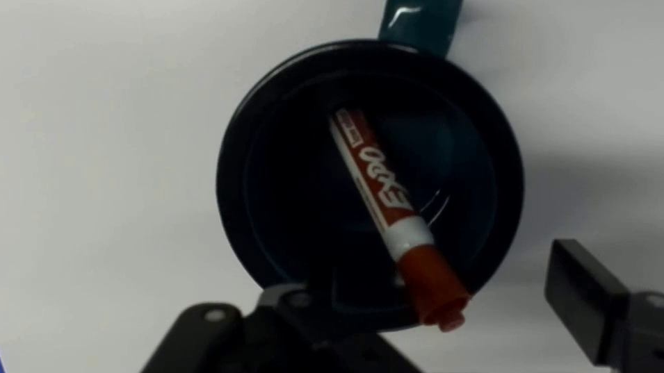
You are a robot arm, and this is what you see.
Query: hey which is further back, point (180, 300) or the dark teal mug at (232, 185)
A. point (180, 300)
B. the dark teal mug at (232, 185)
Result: A.
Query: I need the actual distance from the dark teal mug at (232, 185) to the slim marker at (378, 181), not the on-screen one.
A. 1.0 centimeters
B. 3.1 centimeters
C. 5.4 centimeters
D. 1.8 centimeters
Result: C.
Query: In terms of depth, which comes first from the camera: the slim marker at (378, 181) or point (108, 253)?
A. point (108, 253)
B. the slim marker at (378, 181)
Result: B.
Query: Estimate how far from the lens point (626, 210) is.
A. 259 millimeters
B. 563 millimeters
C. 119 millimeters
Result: A.
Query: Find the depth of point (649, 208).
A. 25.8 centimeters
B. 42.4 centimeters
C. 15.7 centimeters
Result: A.
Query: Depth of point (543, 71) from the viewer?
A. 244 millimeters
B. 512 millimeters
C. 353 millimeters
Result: A.
